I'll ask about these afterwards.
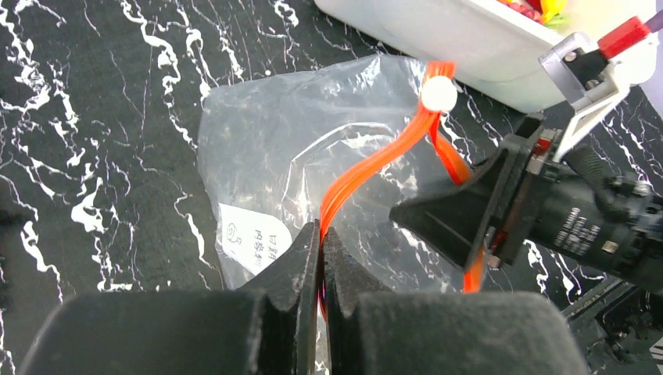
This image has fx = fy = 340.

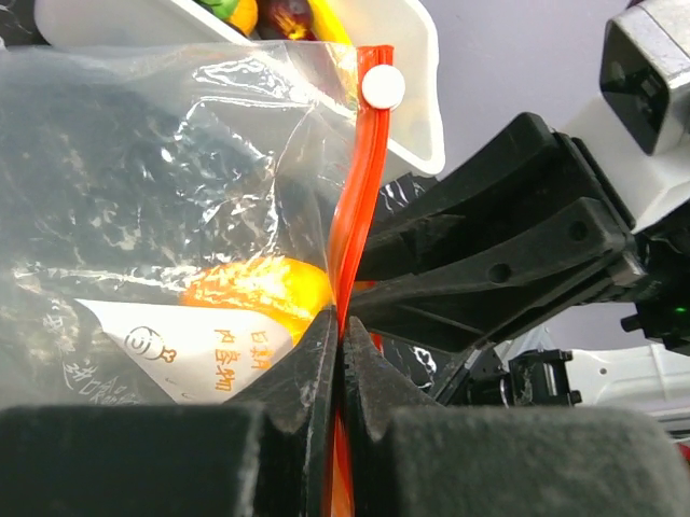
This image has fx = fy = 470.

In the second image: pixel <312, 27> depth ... 633 millimeters
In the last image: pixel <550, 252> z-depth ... 174 millimeters
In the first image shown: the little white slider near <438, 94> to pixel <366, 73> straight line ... 333 millimeters
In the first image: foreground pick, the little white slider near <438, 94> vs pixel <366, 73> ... the little white slider near <438, 94>
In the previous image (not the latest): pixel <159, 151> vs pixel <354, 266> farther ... pixel <159, 151>
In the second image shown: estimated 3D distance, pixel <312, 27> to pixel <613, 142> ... 546 millimeters
